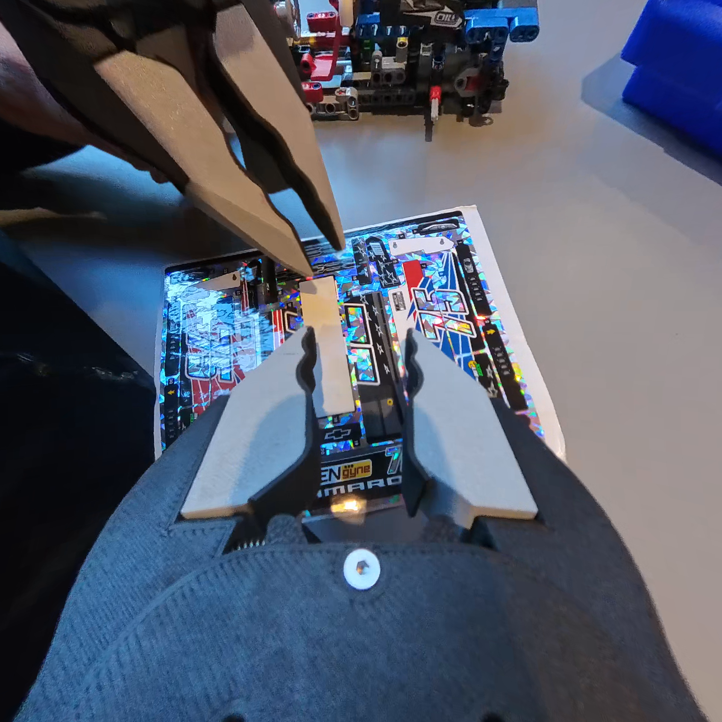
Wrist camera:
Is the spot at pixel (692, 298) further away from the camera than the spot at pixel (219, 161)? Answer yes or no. yes
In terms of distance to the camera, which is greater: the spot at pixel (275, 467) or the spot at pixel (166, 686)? spot at pixel (275, 467)
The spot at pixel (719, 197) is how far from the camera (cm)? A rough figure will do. 17
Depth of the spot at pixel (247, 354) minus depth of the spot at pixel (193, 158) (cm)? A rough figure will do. 5
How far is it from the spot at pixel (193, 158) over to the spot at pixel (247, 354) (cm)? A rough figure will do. 9
